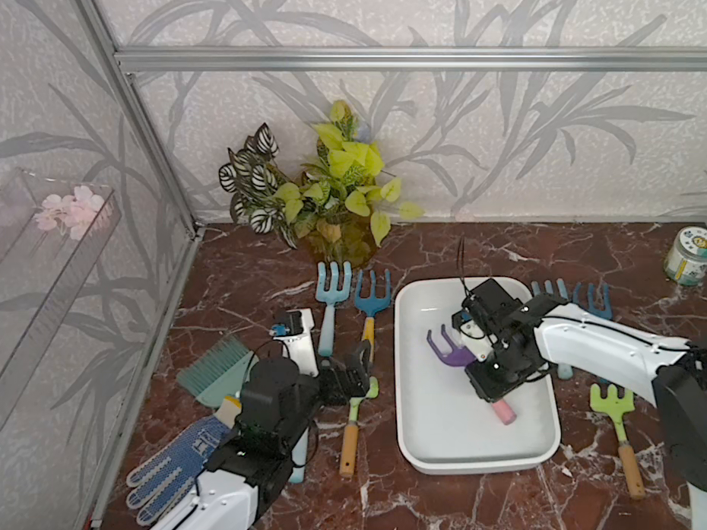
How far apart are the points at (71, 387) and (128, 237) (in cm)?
29.7
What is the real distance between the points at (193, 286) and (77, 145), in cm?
33.9
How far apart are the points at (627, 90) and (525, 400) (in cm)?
59.6
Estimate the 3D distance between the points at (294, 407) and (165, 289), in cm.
65.5
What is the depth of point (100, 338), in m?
0.954
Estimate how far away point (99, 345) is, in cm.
95.6
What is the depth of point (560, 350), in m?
0.659
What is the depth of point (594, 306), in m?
1.085
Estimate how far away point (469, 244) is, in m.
1.192
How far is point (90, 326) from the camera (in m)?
0.929
